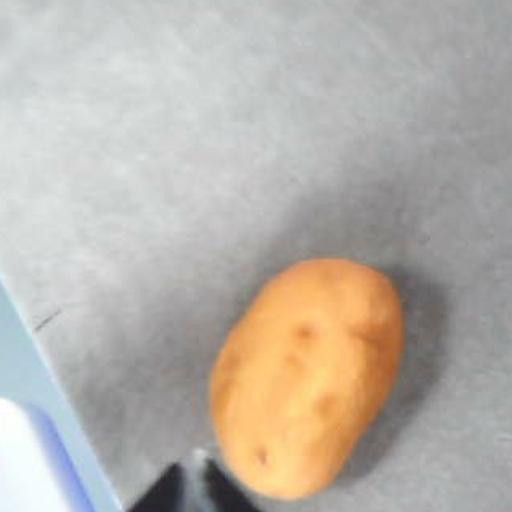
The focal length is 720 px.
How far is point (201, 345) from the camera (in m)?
0.326
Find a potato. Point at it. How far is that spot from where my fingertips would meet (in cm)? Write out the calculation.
Where the fingertips would meet: at (198, 477), depth ≈ 13.4 cm
Potato: at (308, 363), depth ≈ 24.3 cm
Forward = object depth − fingertip depth = 24.3 − 13.4 = 10.9 cm
Right of the fingertips ≈ 3.7 cm
Down from the fingertips ≈ -1.7 cm
Total distance = √(forward² + right² + down²) = √(10.9² + 3.7² + (-1.7)²) = 11.6 cm
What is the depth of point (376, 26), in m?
0.312
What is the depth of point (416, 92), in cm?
29.9
